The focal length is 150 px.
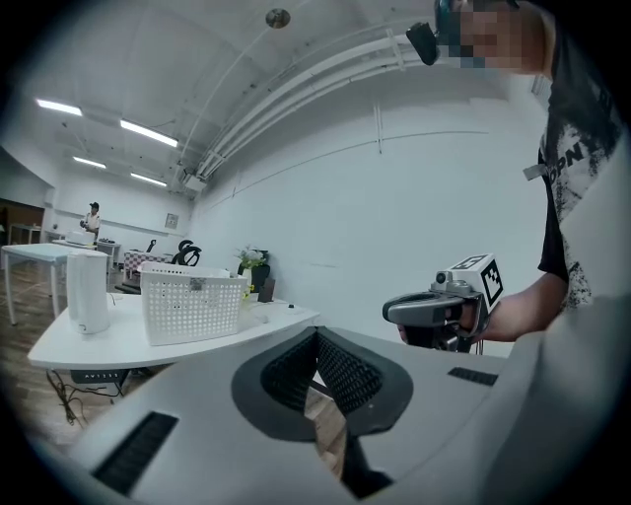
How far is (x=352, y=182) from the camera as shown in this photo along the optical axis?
113.7 cm

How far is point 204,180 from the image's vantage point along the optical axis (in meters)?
3.432

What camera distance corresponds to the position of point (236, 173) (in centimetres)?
263.9

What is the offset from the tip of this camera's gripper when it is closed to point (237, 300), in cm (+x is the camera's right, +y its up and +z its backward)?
(-28.2, -11.0, -36.7)

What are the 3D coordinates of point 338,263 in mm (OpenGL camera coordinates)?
(180, -76, -1122)

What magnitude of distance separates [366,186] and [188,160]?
15.750 ft

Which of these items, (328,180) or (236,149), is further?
(236,149)

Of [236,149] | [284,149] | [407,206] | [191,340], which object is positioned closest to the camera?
[191,340]

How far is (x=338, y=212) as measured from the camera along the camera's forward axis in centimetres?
117.7

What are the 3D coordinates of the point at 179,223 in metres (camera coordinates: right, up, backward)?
(-5.270, 1.193, -4.578)

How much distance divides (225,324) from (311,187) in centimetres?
132.6

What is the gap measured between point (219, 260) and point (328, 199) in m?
2.339

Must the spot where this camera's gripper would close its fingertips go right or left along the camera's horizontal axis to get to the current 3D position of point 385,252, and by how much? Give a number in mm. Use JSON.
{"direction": "right", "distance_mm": 458}

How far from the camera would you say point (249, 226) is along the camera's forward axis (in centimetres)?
194.9

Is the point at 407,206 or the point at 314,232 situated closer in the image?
the point at 407,206

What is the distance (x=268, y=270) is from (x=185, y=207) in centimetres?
603.4

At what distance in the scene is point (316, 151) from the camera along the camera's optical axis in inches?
55.73

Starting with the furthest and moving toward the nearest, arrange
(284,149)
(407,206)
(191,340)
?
(284,149)
(407,206)
(191,340)

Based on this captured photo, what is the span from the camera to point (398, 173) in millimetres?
931

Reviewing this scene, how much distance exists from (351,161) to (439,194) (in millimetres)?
762

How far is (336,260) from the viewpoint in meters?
1.133

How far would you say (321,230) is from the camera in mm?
1250

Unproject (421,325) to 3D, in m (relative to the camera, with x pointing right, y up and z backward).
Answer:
(0.131, -0.089, -0.151)

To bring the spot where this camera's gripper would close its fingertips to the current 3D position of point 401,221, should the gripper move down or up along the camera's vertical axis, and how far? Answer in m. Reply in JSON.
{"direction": "up", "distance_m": 0.270}

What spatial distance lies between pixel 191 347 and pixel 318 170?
1575mm

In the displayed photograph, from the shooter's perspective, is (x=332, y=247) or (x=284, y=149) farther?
(x=284, y=149)

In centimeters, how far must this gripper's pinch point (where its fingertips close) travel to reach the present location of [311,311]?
88.1
